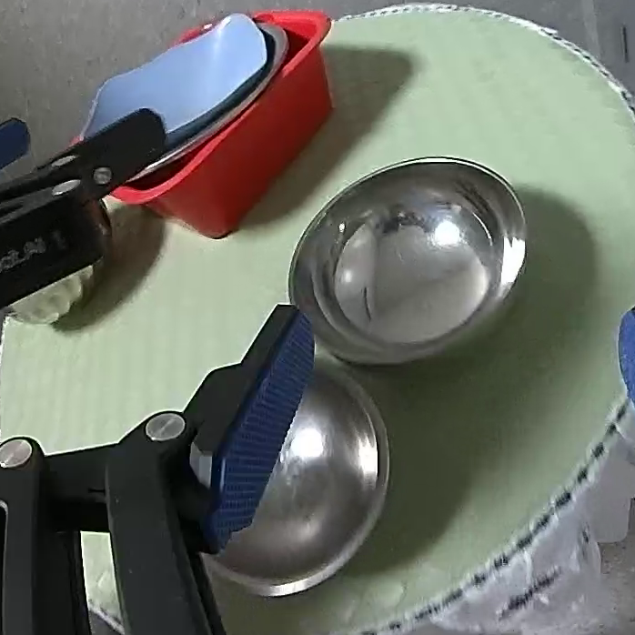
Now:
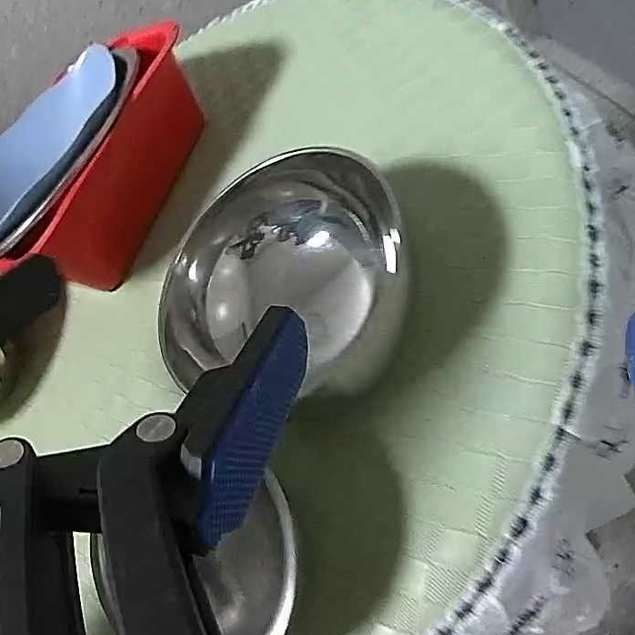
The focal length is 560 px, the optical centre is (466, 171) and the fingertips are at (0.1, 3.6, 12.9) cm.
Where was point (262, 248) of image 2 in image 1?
[396, 231]
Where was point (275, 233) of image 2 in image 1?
[410, 221]
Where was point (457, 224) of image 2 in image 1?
[558, 248]
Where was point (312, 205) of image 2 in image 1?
[447, 205]
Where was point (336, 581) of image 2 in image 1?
[395, 522]
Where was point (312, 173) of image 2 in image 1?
[452, 180]
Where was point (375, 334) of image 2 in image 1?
[481, 321]
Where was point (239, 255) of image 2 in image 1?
[374, 232]
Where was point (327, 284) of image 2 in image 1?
[449, 274]
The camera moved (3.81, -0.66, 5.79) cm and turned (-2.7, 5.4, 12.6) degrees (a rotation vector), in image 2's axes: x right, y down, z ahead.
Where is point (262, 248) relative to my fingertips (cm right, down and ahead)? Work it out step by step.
Match in image 1: (396, 231)
Lens distortion: too large to triangulate
Estimated depth ~ 28.3 cm
Right of the camera ~ -10.9 cm
Down from the camera ~ 4.1 cm
Offset = (right, down, depth) - fingertips = (-10.9, 4.1, 28.3) - (0.1, 3.6, 12.9) = (-11.0, 0.5, 15.4) cm
Is that point where the fingertips would close? no
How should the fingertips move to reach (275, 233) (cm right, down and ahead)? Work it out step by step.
Match in image 1: (410, 221)
Lens distortion: too large to triangulate
Estimated depth ~ 28.5 cm
Right of the camera ~ -10.2 cm
Down from the camera ~ 3.3 cm
Offset = (right, down, depth) - fingertips = (-10.2, 3.3, 28.5) - (0.1, 3.6, 12.9) = (-10.3, -0.3, 15.6) cm
Is that point where the fingertips would close? no
